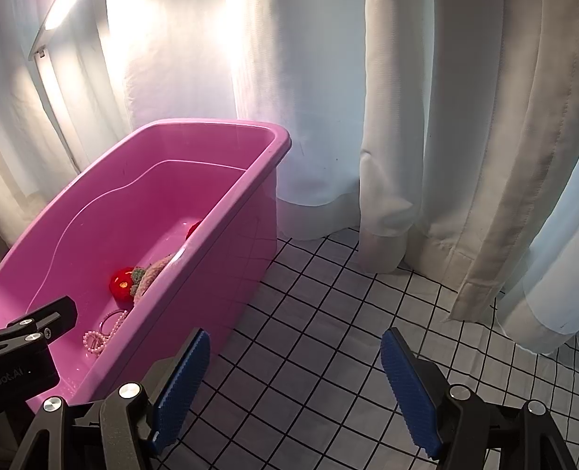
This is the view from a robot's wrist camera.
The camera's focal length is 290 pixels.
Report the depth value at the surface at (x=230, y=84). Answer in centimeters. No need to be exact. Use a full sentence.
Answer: The z-distance from the camera to the surface at (x=230, y=84) is 40 centimeters.
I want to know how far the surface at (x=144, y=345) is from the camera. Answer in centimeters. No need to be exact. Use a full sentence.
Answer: The z-distance from the camera to the surface at (x=144, y=345) is 18 centimeters.
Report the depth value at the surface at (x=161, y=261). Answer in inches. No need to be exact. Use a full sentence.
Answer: From where the picture was taken, the surface at (x=161, y=261) is about 15 inches away.
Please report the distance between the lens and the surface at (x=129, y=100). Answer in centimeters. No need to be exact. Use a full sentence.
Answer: The surface at (x=129, y=100) is at a depth of 35 centimeters.
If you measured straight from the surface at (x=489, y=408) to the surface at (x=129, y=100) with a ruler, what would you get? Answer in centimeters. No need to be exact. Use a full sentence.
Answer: The real-world distance between the surface at (x=489, y=408) and the surface at (x=129, y=100) is approximately 49 centimeters.
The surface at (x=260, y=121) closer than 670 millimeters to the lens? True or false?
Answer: True
